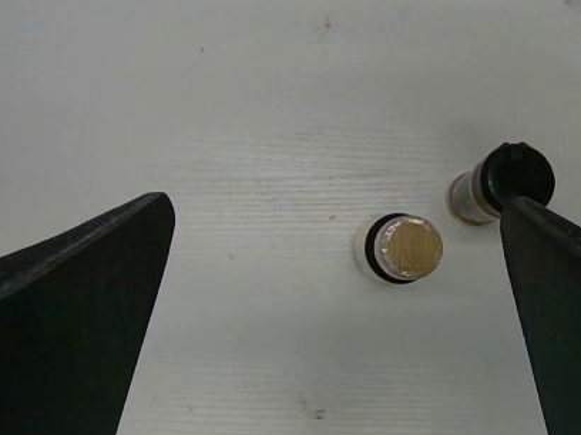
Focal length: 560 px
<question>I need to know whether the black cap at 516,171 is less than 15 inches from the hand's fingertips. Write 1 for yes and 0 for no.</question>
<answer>1</answer>
